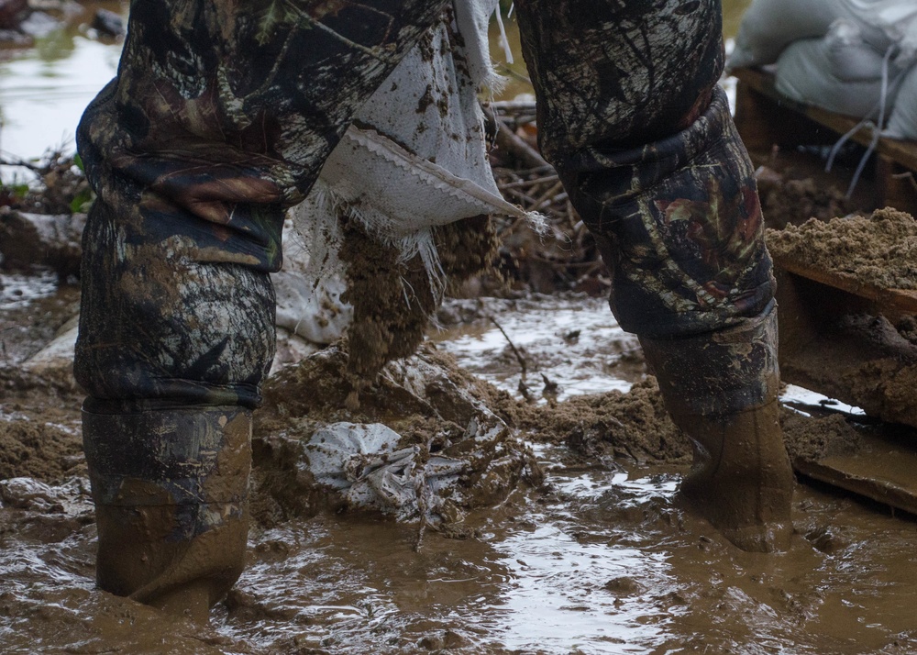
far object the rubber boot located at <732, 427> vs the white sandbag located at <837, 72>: The white sandbag.
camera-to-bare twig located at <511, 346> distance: 7.8 ft.
